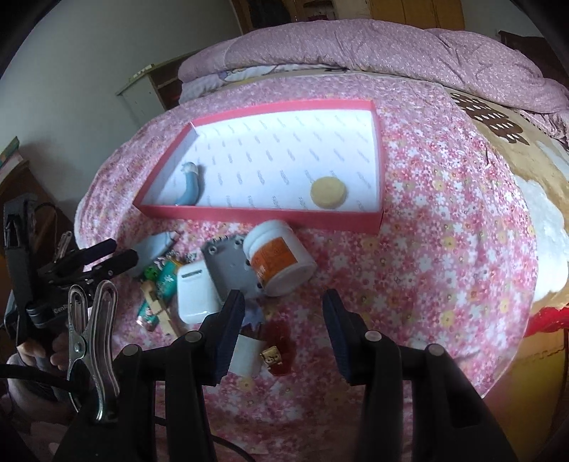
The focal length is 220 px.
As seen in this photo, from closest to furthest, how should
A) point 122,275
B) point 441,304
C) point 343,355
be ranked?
point 343,355 → point 441,304 → point 122,275

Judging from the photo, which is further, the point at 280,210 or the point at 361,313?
the point at 280,210

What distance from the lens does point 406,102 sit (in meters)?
0.291

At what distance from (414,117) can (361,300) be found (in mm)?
275

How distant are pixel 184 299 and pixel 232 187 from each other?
13.1 centimetres

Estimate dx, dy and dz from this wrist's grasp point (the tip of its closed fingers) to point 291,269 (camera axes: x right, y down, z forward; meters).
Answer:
(0.003, -0.017, 0.007)

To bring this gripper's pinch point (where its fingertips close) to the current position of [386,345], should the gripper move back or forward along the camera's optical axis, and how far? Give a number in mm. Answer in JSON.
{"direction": "back", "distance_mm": 62}

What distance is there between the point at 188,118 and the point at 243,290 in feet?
1.504

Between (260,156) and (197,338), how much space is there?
223mm

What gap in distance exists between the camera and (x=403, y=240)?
0.160m

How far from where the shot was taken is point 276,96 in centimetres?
38.3

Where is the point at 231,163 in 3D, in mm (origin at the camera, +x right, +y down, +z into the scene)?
(-66, -94, 256)

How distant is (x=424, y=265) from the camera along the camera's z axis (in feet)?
0.477

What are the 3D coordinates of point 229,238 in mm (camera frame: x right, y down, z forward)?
(-49, 0, 192)

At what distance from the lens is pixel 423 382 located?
0.171 ft

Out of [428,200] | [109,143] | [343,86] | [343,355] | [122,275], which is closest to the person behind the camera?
[343,355]

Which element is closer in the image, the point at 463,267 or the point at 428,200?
the point at 463,267

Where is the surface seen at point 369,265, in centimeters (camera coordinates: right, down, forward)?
(6.5, 2.1, 15.9)

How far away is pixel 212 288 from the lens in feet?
0.540

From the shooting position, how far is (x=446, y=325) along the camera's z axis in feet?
0.388

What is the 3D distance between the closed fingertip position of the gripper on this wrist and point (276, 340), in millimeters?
46

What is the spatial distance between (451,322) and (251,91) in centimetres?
57.0

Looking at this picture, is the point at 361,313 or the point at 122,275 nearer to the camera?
the point at 361,313

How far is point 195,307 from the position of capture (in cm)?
16.0

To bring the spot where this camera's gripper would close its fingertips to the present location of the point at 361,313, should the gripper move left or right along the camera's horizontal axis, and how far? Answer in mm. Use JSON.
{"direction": "right", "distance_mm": 54}

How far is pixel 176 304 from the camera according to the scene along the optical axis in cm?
18.6

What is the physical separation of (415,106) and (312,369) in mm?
404
